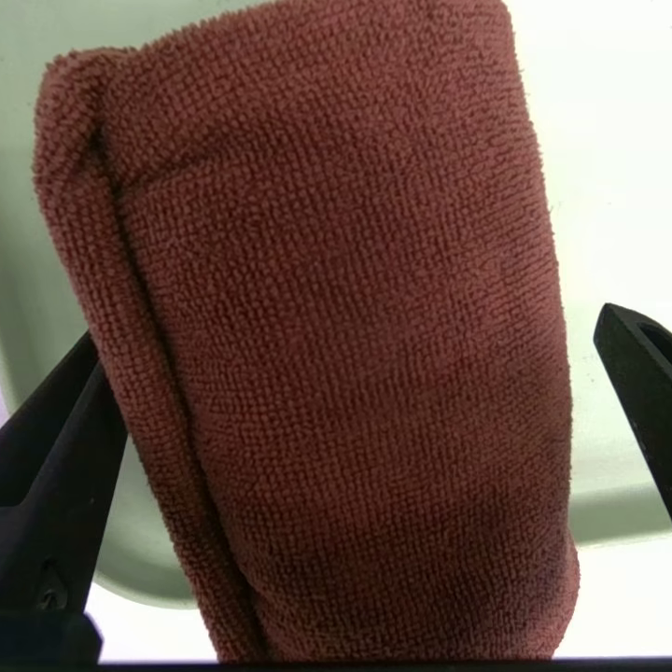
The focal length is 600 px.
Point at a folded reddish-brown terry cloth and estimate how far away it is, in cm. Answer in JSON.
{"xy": [328, 355], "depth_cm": 8.2}
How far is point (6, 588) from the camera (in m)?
0.07
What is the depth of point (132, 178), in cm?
8.0
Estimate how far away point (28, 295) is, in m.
0.14
